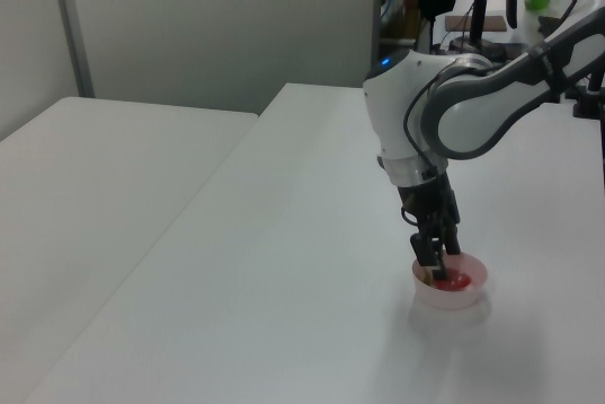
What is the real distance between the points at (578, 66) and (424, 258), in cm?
35.5
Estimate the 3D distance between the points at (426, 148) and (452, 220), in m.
0.16
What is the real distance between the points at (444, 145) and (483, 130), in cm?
5.0
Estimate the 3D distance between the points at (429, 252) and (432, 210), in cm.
6.2
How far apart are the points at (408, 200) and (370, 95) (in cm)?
17.3
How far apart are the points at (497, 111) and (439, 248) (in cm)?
27.2
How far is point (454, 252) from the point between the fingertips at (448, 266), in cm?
3.2
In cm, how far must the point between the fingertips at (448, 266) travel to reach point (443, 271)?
4.3
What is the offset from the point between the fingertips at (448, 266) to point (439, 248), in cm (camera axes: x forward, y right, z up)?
-6.0, -3.1, 2.7
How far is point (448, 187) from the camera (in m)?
1.02
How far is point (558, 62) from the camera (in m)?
0.80
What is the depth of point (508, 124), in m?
0.84
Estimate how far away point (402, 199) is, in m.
1.04
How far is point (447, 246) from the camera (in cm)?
112.6
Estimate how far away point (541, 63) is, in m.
0.80
